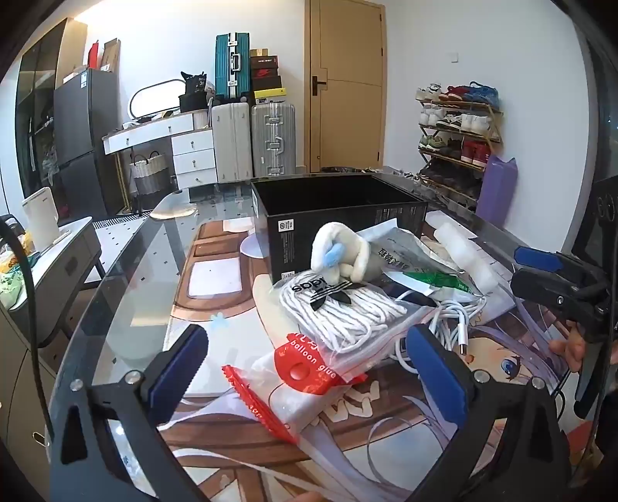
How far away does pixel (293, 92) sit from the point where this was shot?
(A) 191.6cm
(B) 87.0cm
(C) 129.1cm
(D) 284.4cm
A
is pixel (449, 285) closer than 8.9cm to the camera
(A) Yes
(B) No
B
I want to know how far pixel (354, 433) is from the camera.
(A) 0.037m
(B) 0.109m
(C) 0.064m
B
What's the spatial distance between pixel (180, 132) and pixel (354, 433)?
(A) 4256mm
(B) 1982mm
B
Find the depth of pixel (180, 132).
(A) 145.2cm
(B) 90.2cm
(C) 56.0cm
A
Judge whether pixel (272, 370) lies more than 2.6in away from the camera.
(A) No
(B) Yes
B
